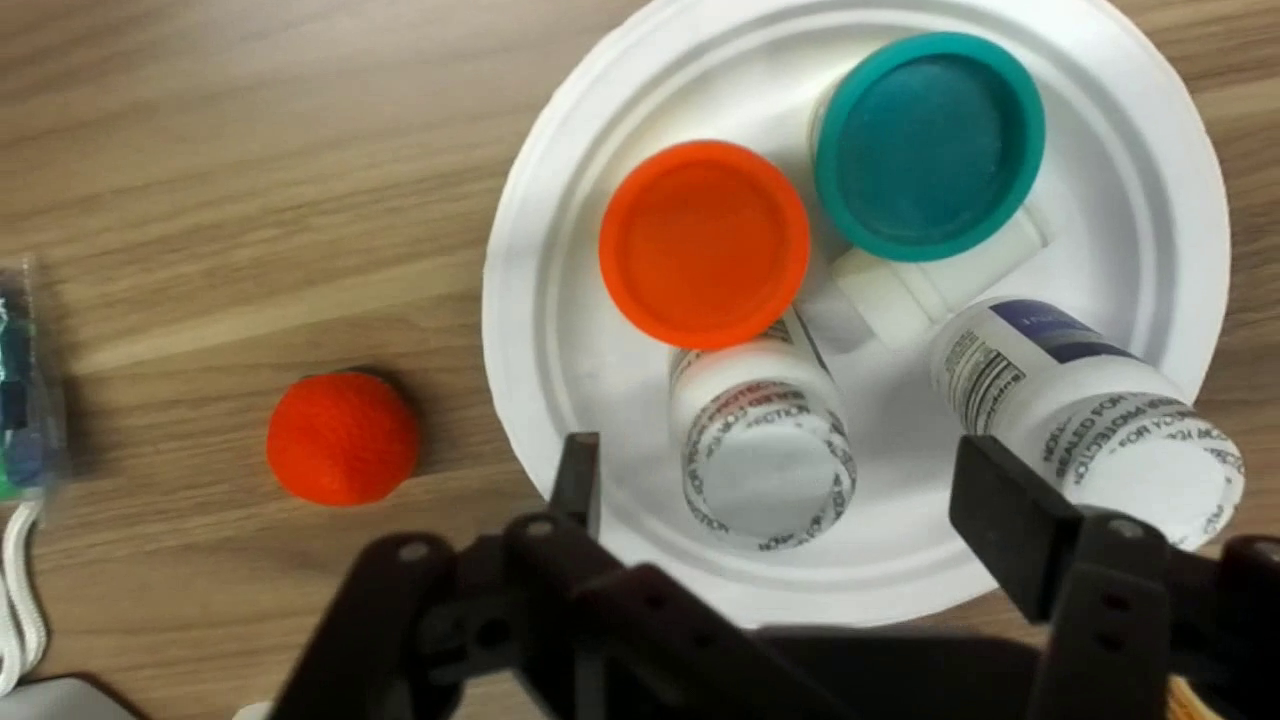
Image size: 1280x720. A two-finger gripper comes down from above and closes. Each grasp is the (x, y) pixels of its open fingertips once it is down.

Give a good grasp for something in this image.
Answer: [[273, 353], [440, 480]]

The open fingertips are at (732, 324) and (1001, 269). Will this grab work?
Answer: No

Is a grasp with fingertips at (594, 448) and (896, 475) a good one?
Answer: Yes

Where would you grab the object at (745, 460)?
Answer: [[569, 325], [872, 420]]

